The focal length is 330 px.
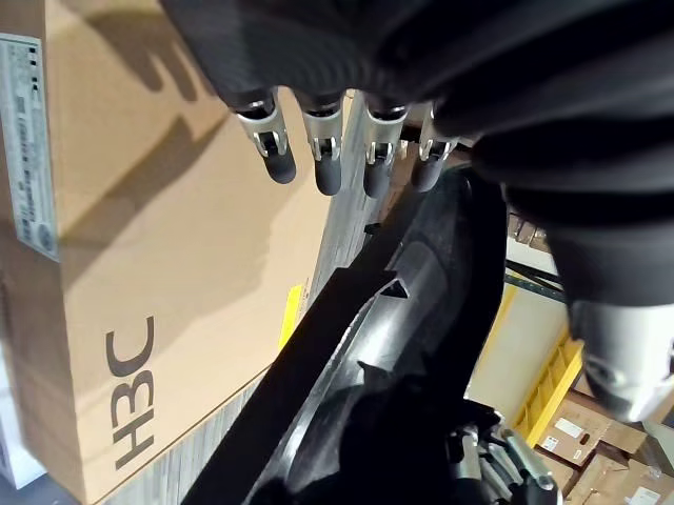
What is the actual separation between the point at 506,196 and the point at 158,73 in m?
0.23

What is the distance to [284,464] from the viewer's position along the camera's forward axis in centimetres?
14.1

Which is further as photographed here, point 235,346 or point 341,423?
point 235,346

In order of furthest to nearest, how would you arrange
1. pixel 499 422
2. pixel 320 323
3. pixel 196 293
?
pixel 196 293, pixel 499 422, pixel 320 323

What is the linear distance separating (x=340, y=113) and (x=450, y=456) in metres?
0.20

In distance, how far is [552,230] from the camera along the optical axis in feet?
0.20

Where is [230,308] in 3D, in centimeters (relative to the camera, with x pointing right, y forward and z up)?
(-12.8, 36.1, -3.9)

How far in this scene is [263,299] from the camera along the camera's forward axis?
416 millimetres

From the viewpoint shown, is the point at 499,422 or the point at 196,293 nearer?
the point at 499,422

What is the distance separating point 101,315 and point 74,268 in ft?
0.14

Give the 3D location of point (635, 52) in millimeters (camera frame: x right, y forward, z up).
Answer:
(33, 37, 25)

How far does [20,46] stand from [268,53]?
0.18 m

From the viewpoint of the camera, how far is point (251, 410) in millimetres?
127

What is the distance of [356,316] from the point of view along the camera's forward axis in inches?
5.38

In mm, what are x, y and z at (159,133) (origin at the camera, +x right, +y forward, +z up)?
(-124, 217, 94)

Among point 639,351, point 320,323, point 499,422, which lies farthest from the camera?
point 499,422

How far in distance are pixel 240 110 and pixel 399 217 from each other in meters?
0.10

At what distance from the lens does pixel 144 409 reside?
30.6cm

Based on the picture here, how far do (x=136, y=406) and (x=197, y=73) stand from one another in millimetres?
282

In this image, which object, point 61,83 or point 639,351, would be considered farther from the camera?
point 61,83

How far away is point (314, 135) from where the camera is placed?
0.433ft

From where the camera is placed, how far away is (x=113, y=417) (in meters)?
0.28

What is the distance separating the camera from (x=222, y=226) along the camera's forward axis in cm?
30.3
